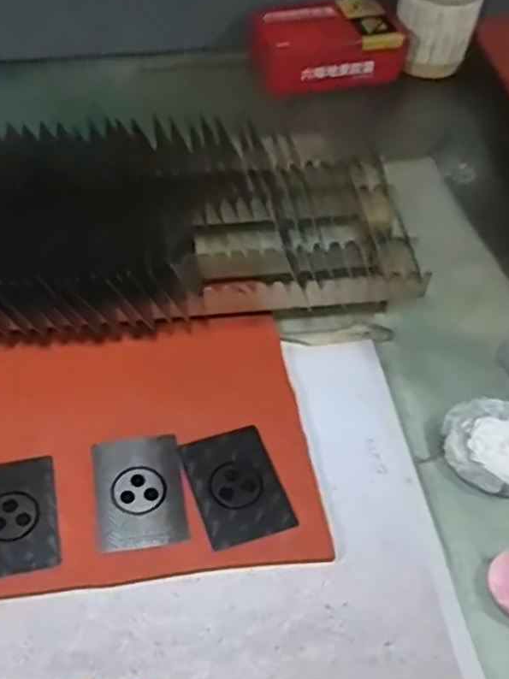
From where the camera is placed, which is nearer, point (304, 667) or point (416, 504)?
point (304, 667)

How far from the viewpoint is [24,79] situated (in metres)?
0.882

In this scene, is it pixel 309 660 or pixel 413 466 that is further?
pixel 413 466

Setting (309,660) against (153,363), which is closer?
(309,660)

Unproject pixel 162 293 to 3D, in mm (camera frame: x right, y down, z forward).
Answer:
(-74, -35, 547)

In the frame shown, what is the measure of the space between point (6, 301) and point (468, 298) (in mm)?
402

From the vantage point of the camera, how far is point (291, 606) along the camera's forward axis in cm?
42.2

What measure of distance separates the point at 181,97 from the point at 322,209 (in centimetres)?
30.4

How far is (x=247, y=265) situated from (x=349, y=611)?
0.952 ft

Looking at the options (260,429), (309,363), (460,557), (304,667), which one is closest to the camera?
(304,667)

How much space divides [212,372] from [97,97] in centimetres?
49.6

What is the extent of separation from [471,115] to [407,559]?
2.144ft

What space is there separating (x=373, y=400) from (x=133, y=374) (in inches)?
7.55

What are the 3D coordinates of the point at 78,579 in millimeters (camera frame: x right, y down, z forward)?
(-115, 156, 421)

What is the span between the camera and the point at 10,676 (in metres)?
0.385

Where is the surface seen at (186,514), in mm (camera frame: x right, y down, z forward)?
(-47, 120, 450)

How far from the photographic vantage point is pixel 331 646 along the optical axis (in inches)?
16.05

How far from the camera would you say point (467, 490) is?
497mm

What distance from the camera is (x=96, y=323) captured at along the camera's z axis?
21.21 inches

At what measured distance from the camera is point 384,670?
1.313 ft

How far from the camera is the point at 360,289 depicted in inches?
22.52

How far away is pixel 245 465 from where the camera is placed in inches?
18.81

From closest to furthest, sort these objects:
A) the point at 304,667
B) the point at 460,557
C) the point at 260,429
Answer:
the point at 304,667
the point at 460,557
the point at 260,429
